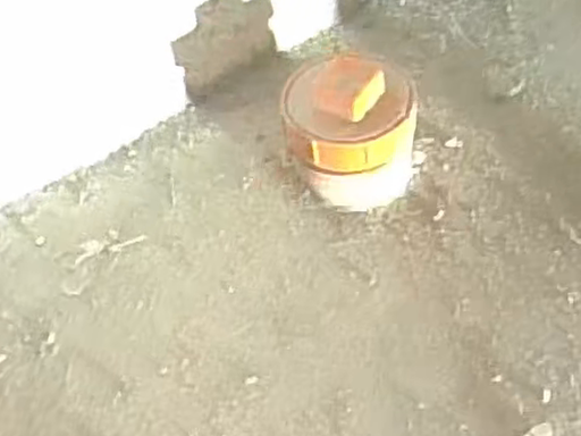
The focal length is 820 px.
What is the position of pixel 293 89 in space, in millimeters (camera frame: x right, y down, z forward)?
(3, -118, 746)

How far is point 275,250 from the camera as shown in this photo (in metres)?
0.747

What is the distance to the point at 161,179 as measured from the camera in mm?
814

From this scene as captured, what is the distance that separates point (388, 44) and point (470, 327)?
35.7 cm

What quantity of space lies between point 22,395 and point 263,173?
29.8 centimetres

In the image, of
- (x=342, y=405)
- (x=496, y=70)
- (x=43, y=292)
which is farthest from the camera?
(x=496, y=70)

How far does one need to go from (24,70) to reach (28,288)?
8.01 inches

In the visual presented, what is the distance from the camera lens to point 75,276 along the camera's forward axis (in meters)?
0.750

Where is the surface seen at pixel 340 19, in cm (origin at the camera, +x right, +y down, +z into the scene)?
(5.7, -22.5, 92.6)

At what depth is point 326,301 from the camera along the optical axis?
28.02 inches

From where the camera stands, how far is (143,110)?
84.1 cm

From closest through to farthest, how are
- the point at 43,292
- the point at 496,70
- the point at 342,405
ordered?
the point at 342,405 → the point at 43,292 → the point at 496,70

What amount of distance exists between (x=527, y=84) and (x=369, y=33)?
0.611ft

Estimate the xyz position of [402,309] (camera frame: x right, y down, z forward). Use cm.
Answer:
(9.6, 7.8, 69.8)

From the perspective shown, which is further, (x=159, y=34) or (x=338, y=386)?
(x=159, y=34)

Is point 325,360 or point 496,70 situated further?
point 496,70

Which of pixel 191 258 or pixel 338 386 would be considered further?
pixel 191 258

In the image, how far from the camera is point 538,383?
0.638 m

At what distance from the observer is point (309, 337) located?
68.9 cm

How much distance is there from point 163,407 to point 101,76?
0.337m

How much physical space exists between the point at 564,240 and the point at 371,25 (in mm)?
346

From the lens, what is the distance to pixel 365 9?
3.062 ft

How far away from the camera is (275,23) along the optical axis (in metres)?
0.876
